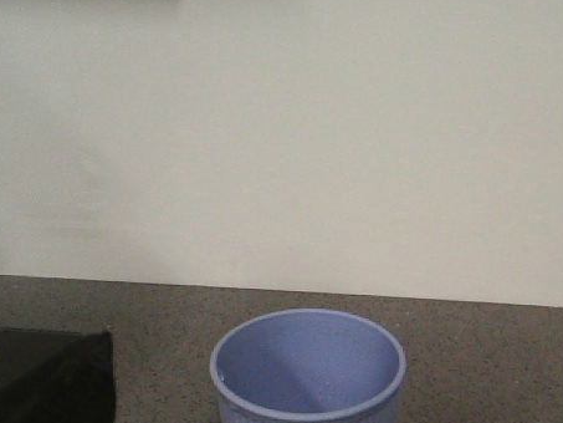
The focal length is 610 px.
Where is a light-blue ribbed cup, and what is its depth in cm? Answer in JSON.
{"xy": [306, 378], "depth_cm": 29.3}
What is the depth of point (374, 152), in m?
0.52
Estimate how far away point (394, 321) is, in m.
0.51
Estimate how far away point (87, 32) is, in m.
0.50
